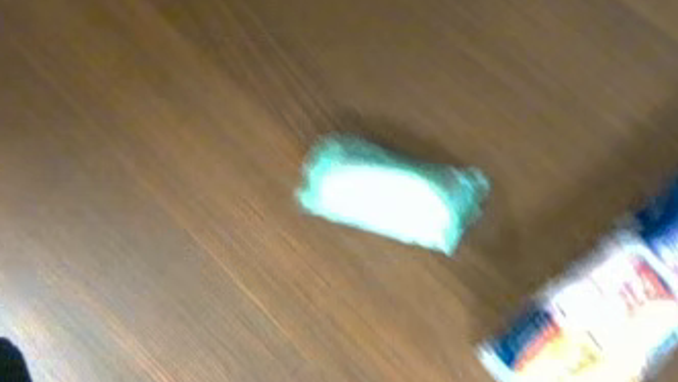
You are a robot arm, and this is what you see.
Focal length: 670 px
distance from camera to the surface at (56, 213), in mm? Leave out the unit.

493

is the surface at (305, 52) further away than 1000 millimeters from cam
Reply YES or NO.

NO

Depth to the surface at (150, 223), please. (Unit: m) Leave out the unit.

0.485

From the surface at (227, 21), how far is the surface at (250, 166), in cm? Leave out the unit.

12.9

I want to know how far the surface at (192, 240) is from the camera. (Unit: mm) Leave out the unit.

480

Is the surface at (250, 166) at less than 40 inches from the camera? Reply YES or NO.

YES

